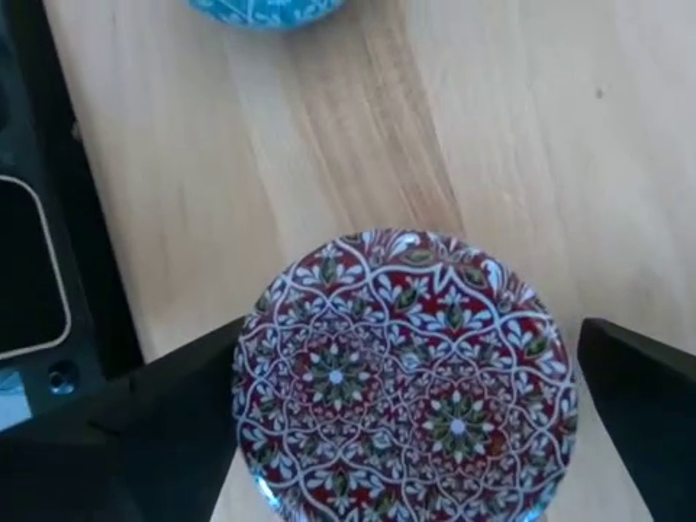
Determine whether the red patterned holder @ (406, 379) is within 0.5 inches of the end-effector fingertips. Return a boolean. False
